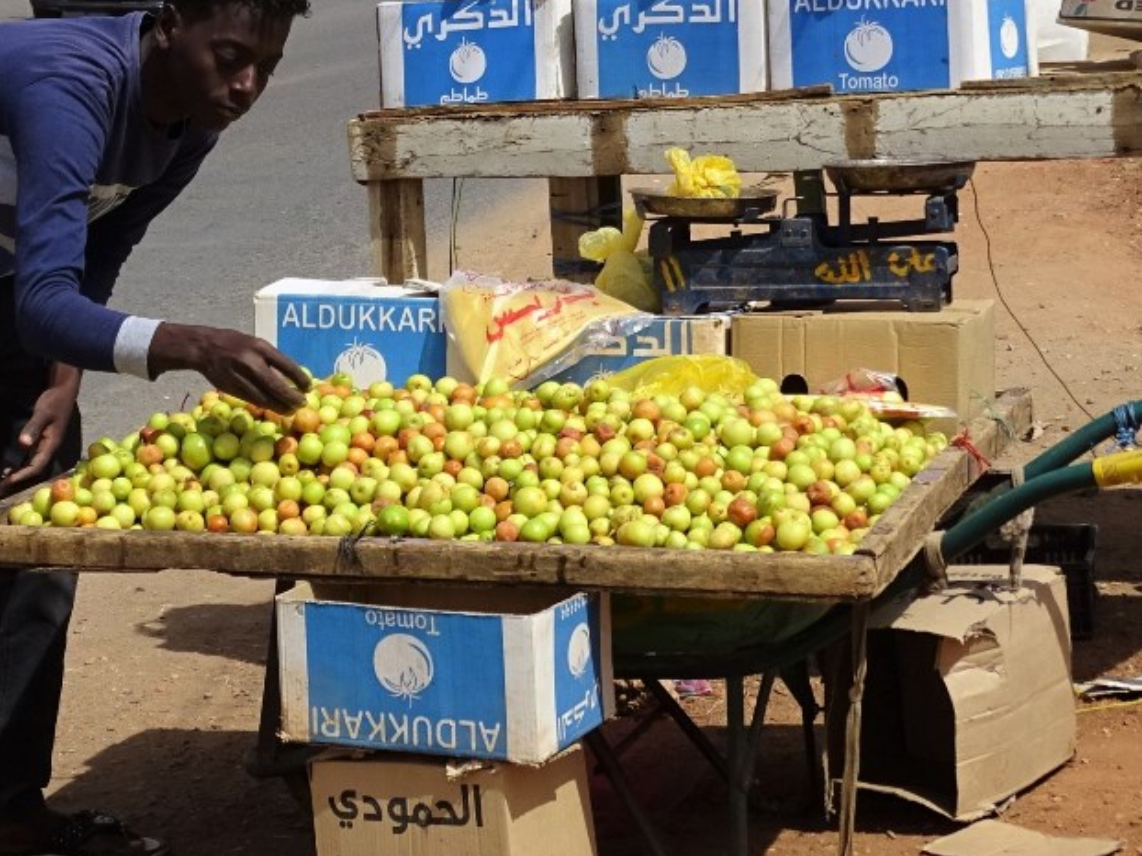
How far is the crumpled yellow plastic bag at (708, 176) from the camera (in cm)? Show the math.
Edges: (670, 171), (743, 181)
True span ≈ 17.6 cm
Span in pixels = √((743 - 670)² + (181 - 171)²) = 74 px
Focal length ≈ 2260 px
Depth = focal length · true span / span in pixels = 2260 · 17.6 / 74 = 537.5 cm
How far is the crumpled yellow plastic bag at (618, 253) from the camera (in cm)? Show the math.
Edges: (628, 207), (650, 313)
True span ≈ 27.6 cm
Span in pixels = √((650 - 628)² + (313 - 207)²) = 108 px
Depth = focal length · true span / span in pixels = 2260 · 27.6 / 108 = 577.6 cm
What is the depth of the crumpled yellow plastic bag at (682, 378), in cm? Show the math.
Edges: (610, 377), (756, 377)
True span ≈ 30.3 cm
Span in pixels = 756 - 610 = 146 px
Depth = focal length · true span / span in pixels = 2260 · 30.3 / 146 = 469.0 cm
